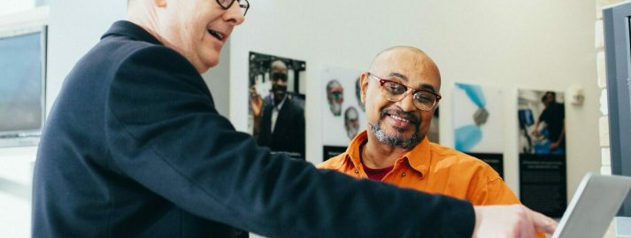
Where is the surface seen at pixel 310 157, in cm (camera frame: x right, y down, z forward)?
(-3, 21, 431)

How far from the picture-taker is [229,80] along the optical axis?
399cm

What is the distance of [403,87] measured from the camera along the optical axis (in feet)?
8.17

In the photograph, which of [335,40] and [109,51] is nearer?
[109,51]

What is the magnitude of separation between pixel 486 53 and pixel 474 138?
60cm

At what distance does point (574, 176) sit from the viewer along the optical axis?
5886 millimetres

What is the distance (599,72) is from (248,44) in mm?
1841

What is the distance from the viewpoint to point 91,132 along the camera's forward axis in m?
1.23

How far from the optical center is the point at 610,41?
2.69 m

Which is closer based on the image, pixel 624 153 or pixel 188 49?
pixel 188 49

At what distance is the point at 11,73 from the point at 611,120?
3032 millimetres

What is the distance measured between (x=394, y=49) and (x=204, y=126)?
4.92ft

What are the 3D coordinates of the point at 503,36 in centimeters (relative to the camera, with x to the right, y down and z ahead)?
(131, -57, 553)

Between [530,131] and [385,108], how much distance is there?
11.1 ft

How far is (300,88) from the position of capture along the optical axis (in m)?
4.30

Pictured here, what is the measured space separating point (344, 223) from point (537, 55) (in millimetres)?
4944

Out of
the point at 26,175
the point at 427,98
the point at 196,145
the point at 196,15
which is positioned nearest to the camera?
the point at 196,145

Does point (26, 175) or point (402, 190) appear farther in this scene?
point (26, 175)

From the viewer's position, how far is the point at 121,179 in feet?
4.12

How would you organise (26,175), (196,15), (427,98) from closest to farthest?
(196,15) → (427,98) → (26,175)

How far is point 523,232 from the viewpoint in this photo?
1107mm

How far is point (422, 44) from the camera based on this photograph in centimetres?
496

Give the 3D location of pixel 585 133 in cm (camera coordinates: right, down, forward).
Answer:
(204, 11, 600)
